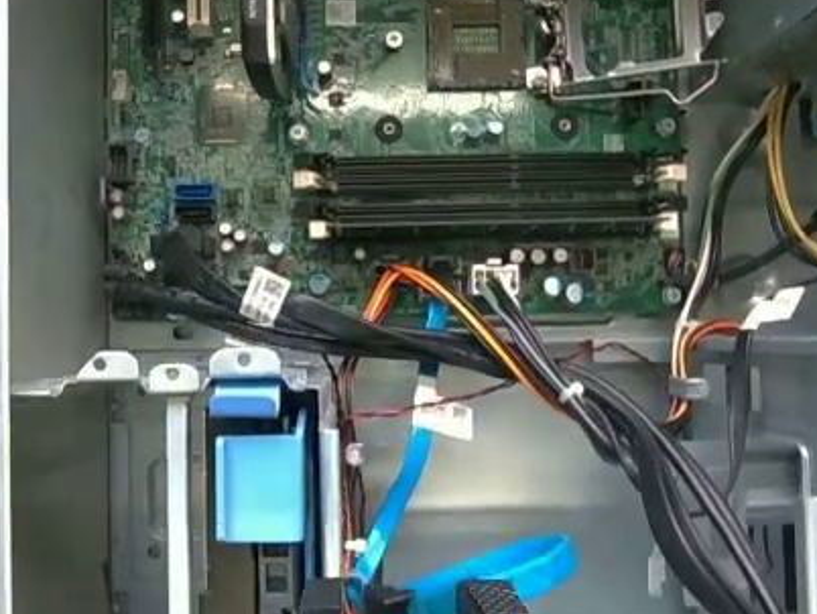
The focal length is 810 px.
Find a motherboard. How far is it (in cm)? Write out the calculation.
Pixel: (411, 31)
Opposite edges: (110, 64), (700, 64)
Apparent span = 700 - 110 = 590 px
True span ≈ 24.3 cm
Depth = focal length · true span / apparent span = 810 · 24.3 / 590 = 33.4 cm
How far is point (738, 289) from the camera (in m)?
0.35
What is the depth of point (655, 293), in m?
0.34
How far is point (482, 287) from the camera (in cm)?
31.3
